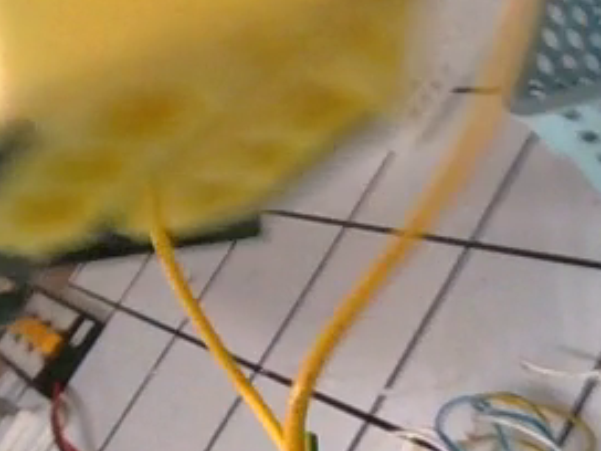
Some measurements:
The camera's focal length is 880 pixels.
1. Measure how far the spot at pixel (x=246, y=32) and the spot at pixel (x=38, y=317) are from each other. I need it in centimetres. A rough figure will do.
66 centimetres
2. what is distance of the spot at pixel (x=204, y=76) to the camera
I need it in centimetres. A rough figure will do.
8 centimetres
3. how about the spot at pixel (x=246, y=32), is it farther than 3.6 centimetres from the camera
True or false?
true
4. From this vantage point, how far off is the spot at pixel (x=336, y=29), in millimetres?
77 millimetres
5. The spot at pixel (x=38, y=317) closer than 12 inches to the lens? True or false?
false
